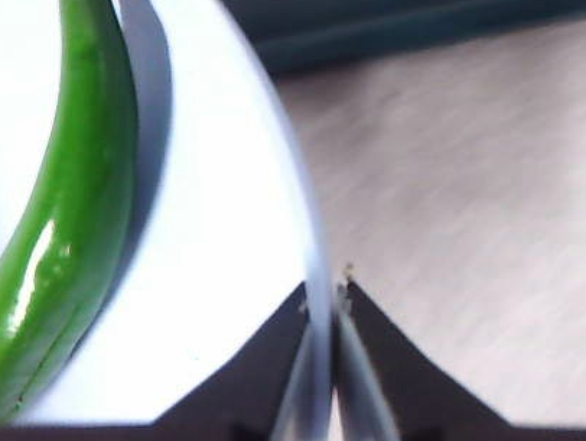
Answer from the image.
**Question:** Camera-to-point at (285, 162) range? (Unit: centimeters) Return JSON.
**Answer:** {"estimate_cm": 11.5}

**Question:** Please determine whether the point at (39, 175) is closer to the camera than the point at (563, 399). Return JSON.
**Answer:** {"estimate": true}

**Question:** How far does the point at (540, 132) lie from the point of view of this shot? (Unit: centimeters) Return JSON.
**Answer:** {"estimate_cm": 19.8}

**Question:** Need the camera-distance difference: the point at (430, 117) minus the point at (68, 54). (Unit: centimeters) Return JSON.
**Answer:** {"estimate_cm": 6.9}

